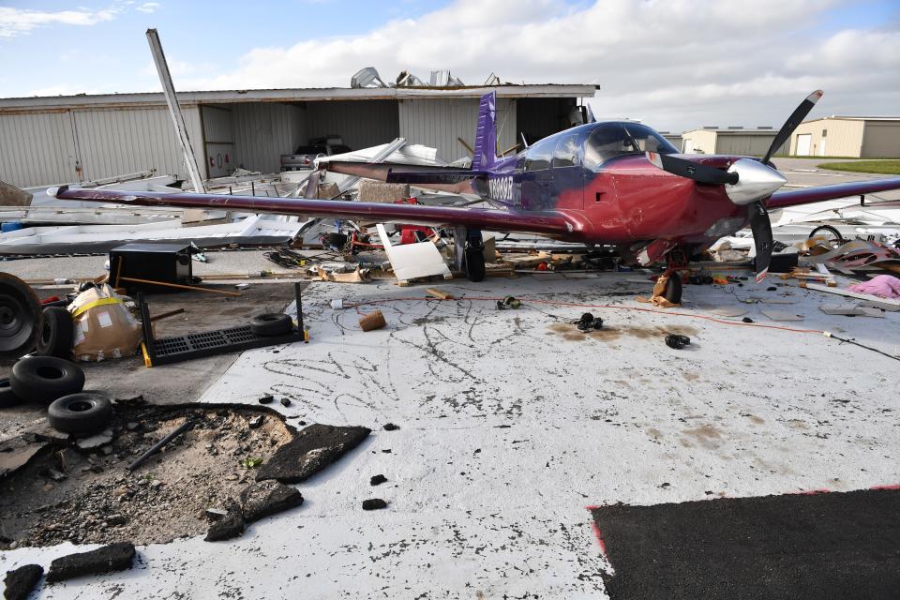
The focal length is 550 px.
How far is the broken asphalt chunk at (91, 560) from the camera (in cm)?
246.9
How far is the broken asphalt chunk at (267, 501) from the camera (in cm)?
294.9
